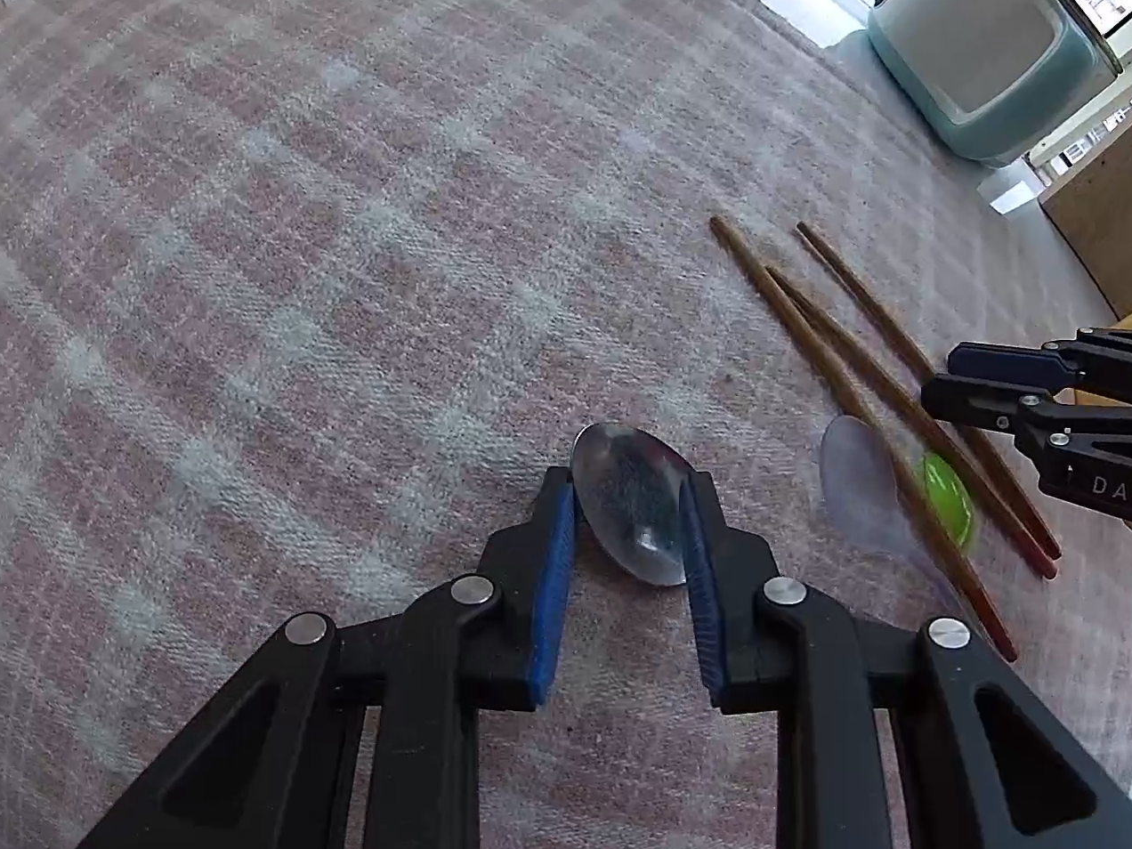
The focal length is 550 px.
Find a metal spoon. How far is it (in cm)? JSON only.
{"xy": [629, 478], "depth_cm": 12.4}
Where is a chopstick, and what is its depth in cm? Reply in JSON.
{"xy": [931, 530], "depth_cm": 17.0}
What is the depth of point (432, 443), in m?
0.119
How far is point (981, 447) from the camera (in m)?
0.202
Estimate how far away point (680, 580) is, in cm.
12.5
